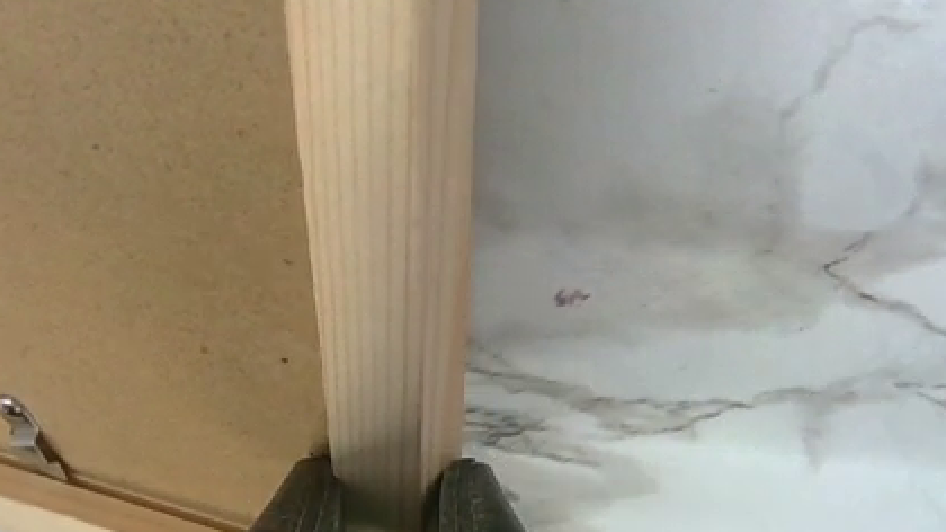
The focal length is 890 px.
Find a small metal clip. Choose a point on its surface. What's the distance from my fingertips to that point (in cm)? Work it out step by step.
Where the fingertips would meet: pixel (400, 480), depth ≈ 14.9 cm
Small metal clip: pixel (28, 438), depth ≈ 17.9 cm
Forward = object depth - fingertip depth = 17.9 - 14.9 = 3.0 cm
Right of the fingertips ≈ -7.7 cm
Down from the fingertips ≈ -0.4 cm
Distance = sqrt(forward^2 + right^2 + down^2) = sqrt(3.0^2 + (-7.7)^2 + (-0.4)^2) = 8.3 cm
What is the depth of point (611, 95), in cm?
15.4
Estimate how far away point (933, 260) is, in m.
0.160
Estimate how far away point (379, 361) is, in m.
0.123
